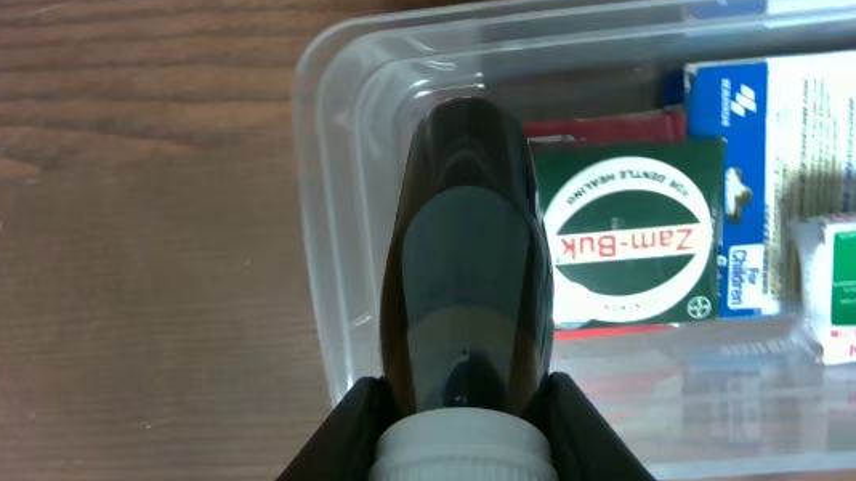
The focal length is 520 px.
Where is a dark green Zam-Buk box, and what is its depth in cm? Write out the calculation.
Pixel: (632, 194)
Opposite edges: (628, 145), (637, 323)
Size in the image = sqrt((637 - 628)^2 + (323 - 145)^2) = 178 px
Physical size ≈ 5.9 cm
Depth = focal length * physical size / size in the image = 520 * 5.9 / 178 = 17.2 cm
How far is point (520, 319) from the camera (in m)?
0.09
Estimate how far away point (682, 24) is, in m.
0.21
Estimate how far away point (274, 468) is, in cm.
25.9
